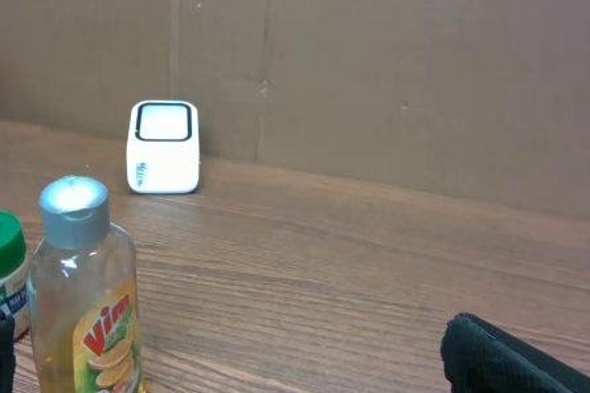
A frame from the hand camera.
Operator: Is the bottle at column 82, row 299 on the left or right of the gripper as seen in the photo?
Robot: left
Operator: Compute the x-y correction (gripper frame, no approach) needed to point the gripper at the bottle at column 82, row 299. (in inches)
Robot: left by 3.1, then down by 2.9
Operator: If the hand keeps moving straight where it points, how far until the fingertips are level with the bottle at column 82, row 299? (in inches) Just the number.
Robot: 3.8
